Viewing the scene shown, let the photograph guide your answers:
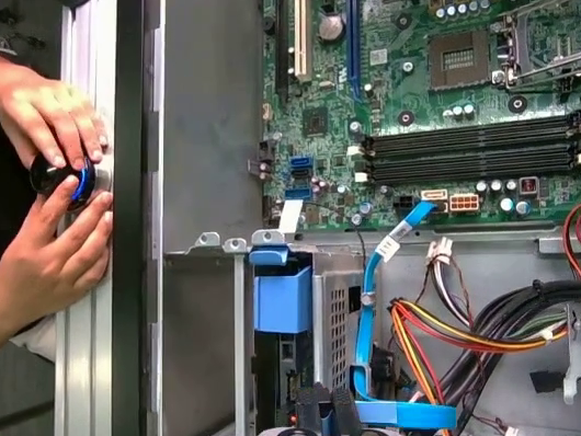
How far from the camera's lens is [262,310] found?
0.202 metres

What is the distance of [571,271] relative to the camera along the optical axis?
280 millimetres

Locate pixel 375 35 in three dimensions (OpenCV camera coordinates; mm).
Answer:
(66, -141, 339)

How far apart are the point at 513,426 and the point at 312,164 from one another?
23.9 cm

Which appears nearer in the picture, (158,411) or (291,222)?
(158,411)

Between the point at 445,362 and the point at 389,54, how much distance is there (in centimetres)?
23.3

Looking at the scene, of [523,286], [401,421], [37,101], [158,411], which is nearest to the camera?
[401,421]

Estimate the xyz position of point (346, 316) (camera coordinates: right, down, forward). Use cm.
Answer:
(3.2, 5.6, 24.6)

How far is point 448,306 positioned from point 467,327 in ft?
0.057

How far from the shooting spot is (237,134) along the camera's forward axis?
34.0cm

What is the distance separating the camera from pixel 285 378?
20.0cm

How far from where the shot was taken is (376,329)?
1.037 ft

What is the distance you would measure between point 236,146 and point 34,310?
30.3 centimetres

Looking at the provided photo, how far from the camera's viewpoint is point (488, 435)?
290mm

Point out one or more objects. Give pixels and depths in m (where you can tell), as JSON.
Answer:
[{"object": "blue rail", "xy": [282, 298], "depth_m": 0.199}, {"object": "blue flat cable", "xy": [366, 332]}]

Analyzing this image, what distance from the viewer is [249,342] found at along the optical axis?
0.212 metres

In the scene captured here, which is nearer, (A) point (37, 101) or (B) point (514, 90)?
(B) point (514, 90)

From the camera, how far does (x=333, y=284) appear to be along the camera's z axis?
22.5 centimetres
